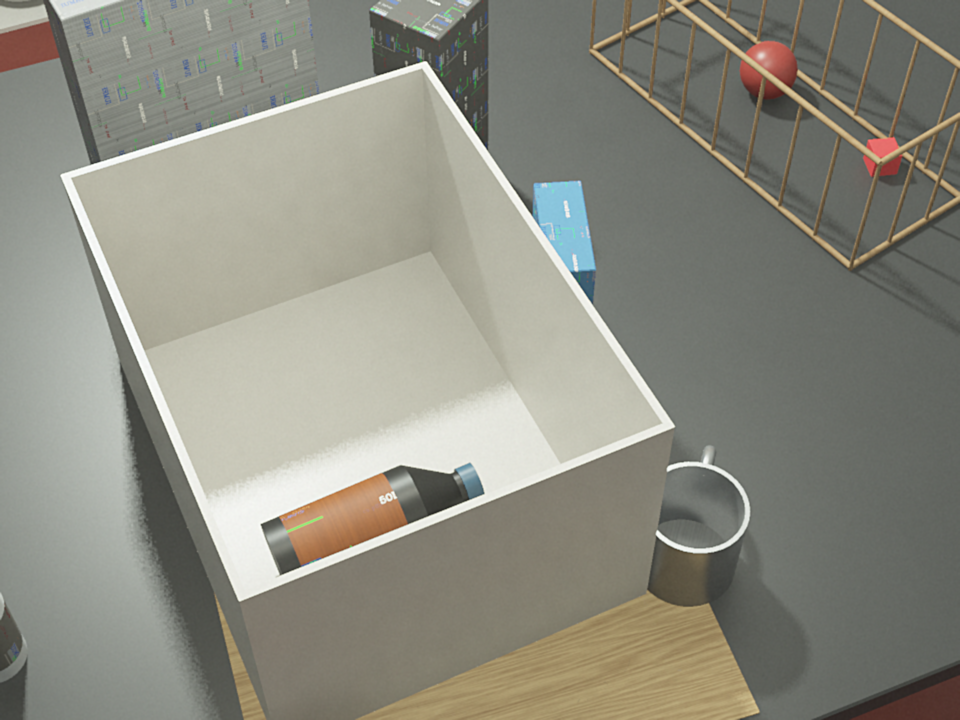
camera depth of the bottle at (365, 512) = 109 cm
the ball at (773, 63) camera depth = 144 cm
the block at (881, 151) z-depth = 140 cm
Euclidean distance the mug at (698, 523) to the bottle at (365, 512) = 27 cm
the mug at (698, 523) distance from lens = 117 cm
